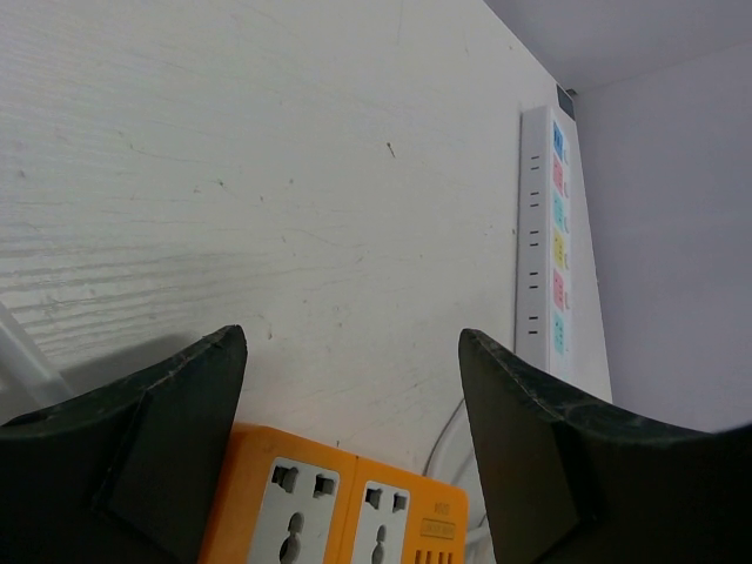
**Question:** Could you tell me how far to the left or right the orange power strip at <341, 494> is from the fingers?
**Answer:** Should be 0.003 m to the left.

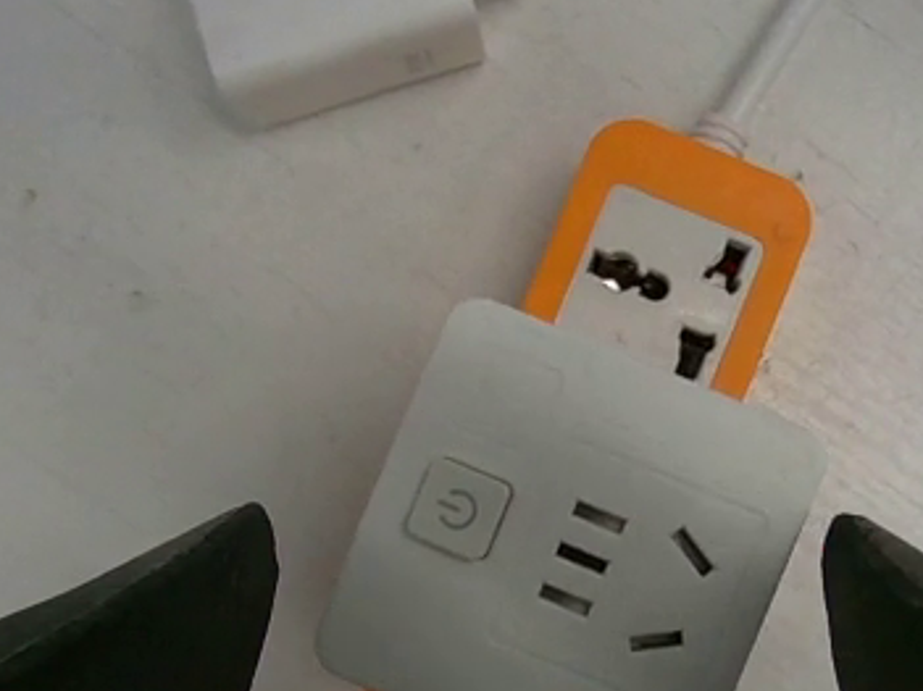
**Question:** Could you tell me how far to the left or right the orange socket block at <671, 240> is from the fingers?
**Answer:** Should be 0.022 m to the right.

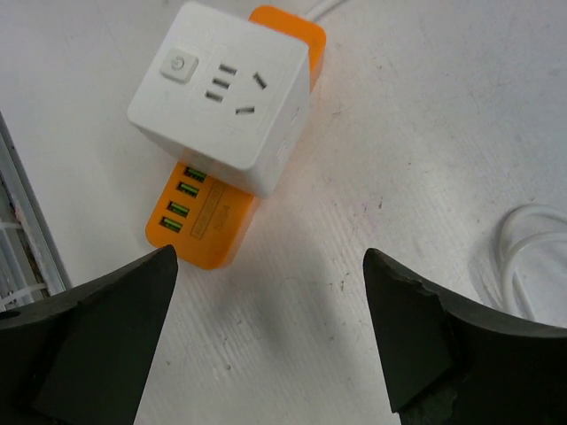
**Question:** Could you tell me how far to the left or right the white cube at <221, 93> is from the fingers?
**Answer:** Should be 0.019 m to the left.

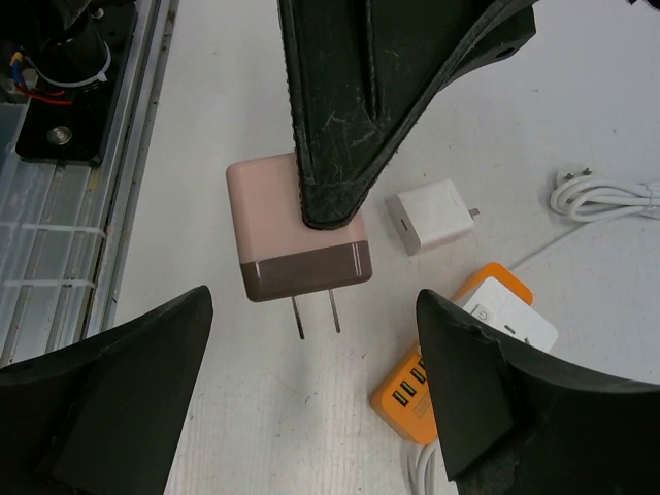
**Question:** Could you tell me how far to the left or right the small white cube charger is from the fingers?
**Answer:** Should be 0.093 m to the right.

